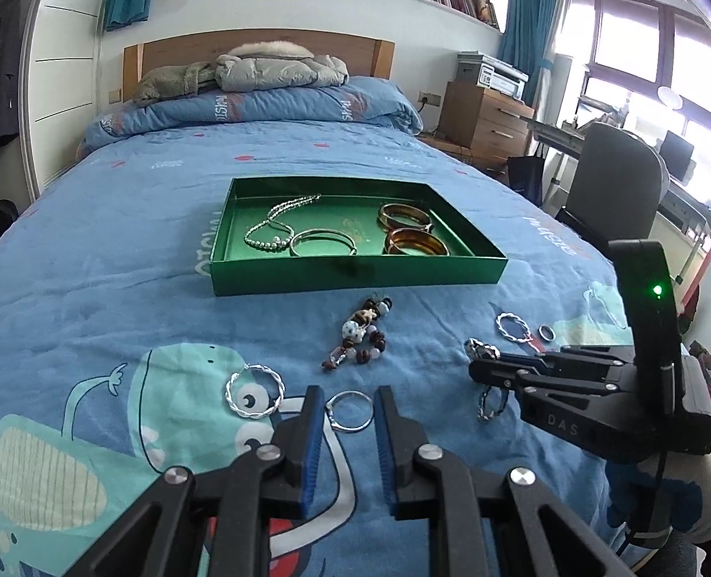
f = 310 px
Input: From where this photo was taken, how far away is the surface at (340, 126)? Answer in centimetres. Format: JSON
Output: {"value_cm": 112.3}
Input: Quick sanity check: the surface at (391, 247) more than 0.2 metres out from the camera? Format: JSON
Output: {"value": true}
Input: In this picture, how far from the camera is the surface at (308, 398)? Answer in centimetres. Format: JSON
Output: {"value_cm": 10.8}
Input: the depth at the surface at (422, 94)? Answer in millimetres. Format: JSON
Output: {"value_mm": 1734}
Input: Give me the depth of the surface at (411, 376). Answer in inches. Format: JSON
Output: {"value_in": 8.5}
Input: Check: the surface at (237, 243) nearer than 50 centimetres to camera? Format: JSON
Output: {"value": true}
